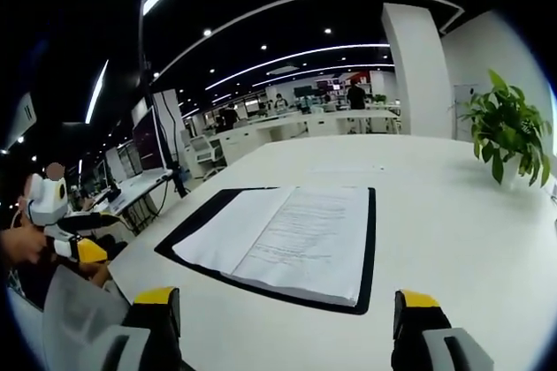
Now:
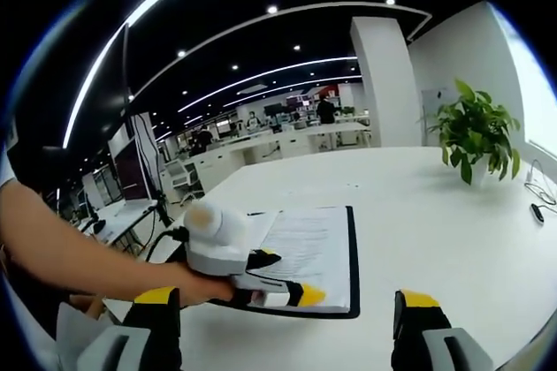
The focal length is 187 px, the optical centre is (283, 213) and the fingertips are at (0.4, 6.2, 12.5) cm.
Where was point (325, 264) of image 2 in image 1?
[337, 246]
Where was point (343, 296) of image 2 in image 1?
[351, 286]
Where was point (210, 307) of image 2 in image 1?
[212, 284]
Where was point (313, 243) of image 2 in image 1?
[327, 222]
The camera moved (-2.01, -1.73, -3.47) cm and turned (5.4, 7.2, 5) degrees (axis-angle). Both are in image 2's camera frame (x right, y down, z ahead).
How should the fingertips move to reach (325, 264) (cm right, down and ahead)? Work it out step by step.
Same point in image 1: (337, 246)
Lens distortion: small
With the camera's turn undone = (337, 246) rotated by (-5.4, -7.2, -5) degrees = (317, 259)
Parallax in x = 317 − 325 = -8 px, too small to triangulate
Depth by eye ≈ 30.8 cm
Right of the camera ≈ 7.3 cm
Down from the camera ≈ 8.8 cm
Offset = (right, down, depth) − fingertips = (7.3, 8.8, 30.8) − (0.4, 6.2, 12.5) = (6.9, 2.6, 18.3) cm
Would closing now pinch that exact spot? no
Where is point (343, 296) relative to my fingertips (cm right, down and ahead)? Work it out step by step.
Same point in image 1: (351, 286)
Lens distortion: too large to triangulate
Depth by eye ≈ 24.1 cm
Right of the camera ≈ 8.7 cm
Down from the camera ≈ 11.9 cm
Offset = (right, down, depth) − fingertips = (8.7, 11.9, 24.1) − (0.4, 6.2, 12.5) = (8.3, 5.7, 11.6) cm
Would closing now pinch that exact spot? no
